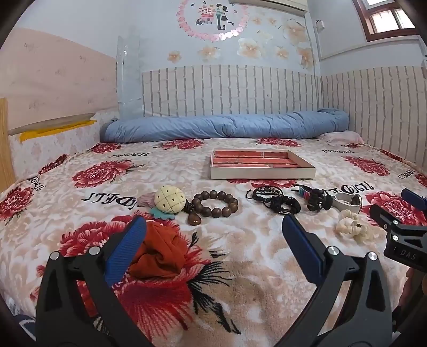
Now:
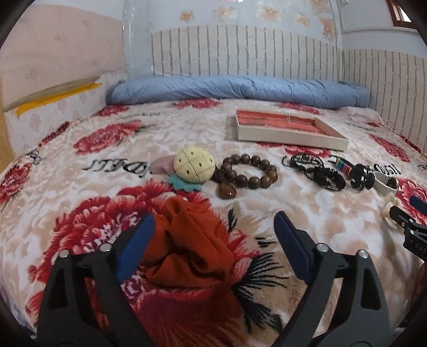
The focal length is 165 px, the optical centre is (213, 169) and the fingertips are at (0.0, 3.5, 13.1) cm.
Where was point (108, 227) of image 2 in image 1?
[105, 242]
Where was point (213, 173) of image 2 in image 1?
[183, 206]
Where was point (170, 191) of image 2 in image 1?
[151, 219]
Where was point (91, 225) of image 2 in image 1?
[91, 240]
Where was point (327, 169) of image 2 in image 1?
[285, 197]
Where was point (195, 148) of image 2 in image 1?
[170, 187]
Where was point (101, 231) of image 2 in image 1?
[99, 244]
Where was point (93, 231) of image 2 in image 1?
[93, 243]
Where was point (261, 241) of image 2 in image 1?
[214, 253]
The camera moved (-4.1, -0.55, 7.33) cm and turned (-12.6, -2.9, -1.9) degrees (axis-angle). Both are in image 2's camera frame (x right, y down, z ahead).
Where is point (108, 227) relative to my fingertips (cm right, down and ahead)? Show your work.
In image 1: (105, 242)
Lens distortion: too large to triangulate
Estimated depth: about 15.5 cm
Right of the camera: about -12.2 cm
Down from the camera: about 6.7 cm
Offset = (right, down, depth) - fingertips = (-12.2, 6.7, 15.5) - (0.0, 3.5, 13.1) = (-12.2, 3.2, 2.4) cm
Between the fingers? no
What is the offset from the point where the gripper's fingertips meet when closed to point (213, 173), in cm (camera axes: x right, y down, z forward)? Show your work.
In image 1: (183, 206)
Lens distortion: small
Corrected for the turn = (183, 206) rotated by (12.6, 2.9, 1.9) degrees = (192, 168)
Shift in x = 192 - 213 = -21 px
Pixels from centre = 192 - 213 = -21 px
Depth = (focal length * move right - pixels from centre * move ahead) / shift = (165 * (-4.1) - (-21) * 7.33) / (-21) = (-676.5 - (-153.93)) / (-21) = -522.57 / (-21) = 24.9 cm
Right of the camera = (x - centre x) * depth / focal length = (213 - 213) * 24.9 / 165 = 0.0 cm
Down from the camera = (y - centre y) * depth / focal length = (173 - 169) * 24.9 / 165 = 0.6 cm
Offset = (right, down, depth) - fingertips = (0.0, 0.6, 24.9) - (0.0, 3.5, 13.1) = (0.0, -2.9, 11.8) cm
Between the fingers? no
